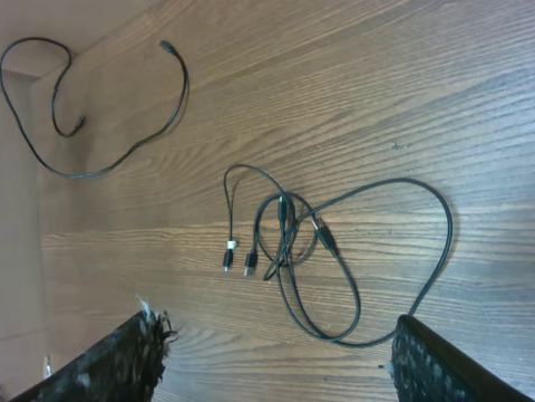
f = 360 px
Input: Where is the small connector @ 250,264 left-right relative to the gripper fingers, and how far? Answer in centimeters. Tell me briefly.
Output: Taken left-right from the claw, the small connector @ 250,264 is located 4.8 cm to the left.
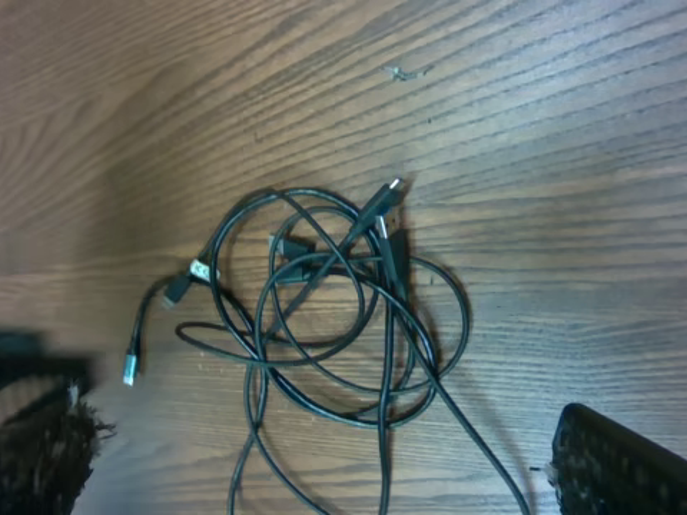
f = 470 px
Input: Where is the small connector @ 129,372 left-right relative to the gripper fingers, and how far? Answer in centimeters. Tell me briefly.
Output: Taken left-right from the claw, the small connector @ 129,372 is located 16.7 cm to the left.
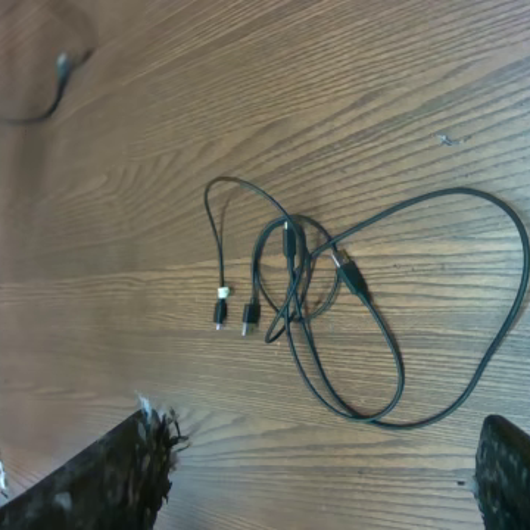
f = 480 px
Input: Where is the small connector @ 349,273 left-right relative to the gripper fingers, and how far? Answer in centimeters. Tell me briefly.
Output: Taken left-right from the claw, the small connector @ 349,273 is located 1.4 cm to the right.
